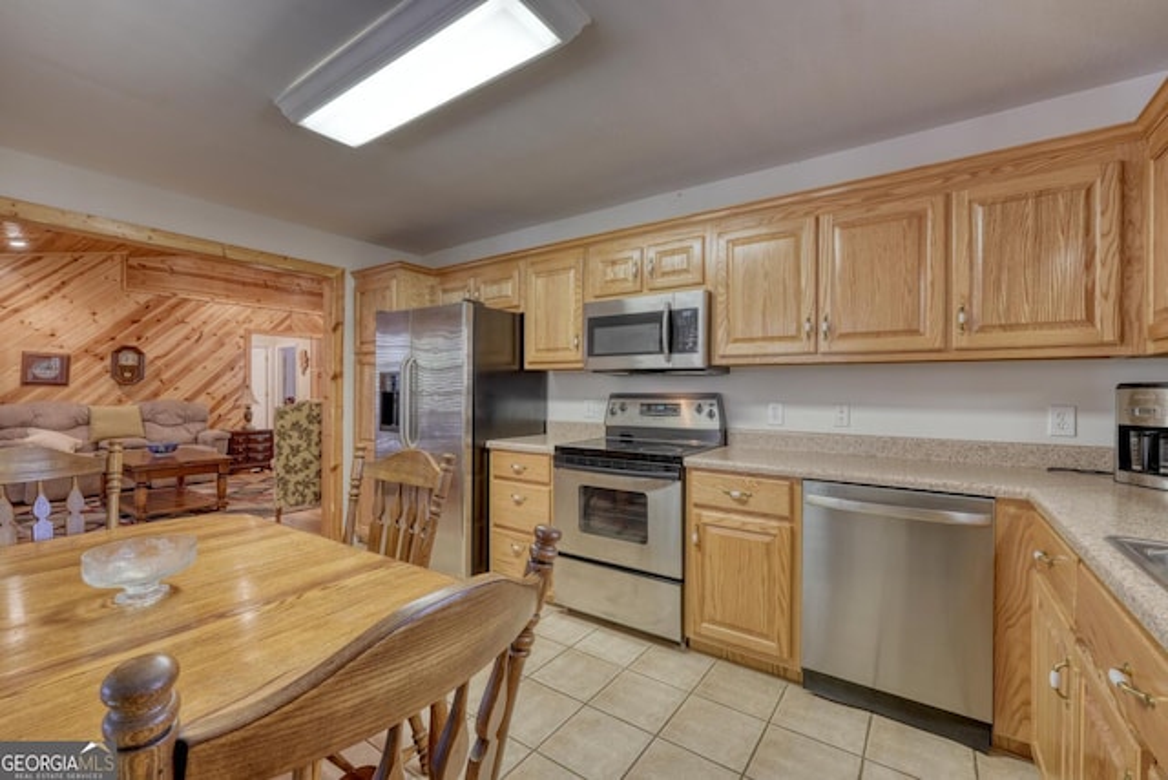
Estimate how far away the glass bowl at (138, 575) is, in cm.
107.7
